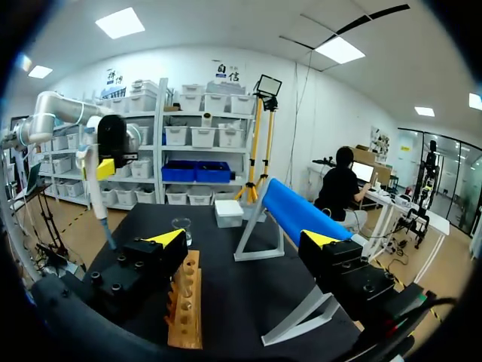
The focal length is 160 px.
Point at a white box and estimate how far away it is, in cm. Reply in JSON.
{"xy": [203, 135], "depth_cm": 170.6}
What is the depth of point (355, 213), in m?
1.330
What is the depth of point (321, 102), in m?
2.538
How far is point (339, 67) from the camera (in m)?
1.977
